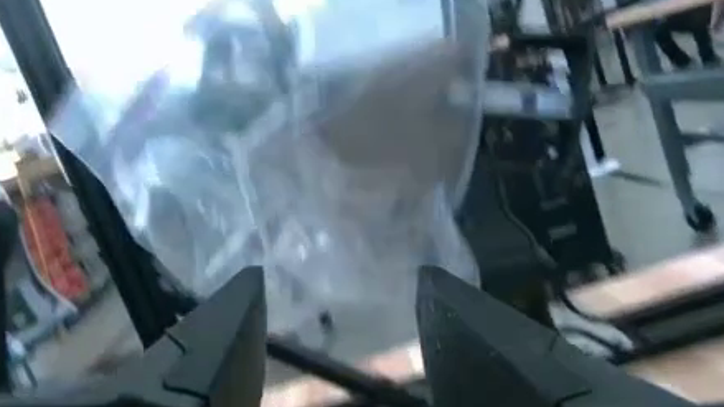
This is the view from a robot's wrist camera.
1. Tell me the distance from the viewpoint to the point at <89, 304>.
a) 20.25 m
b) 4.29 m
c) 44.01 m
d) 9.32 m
b)
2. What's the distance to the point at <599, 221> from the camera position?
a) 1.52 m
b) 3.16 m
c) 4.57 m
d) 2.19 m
d)
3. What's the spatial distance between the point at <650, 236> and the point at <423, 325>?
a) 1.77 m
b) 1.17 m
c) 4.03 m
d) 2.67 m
d)
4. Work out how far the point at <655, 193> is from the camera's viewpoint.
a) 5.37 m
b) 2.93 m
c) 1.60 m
b)
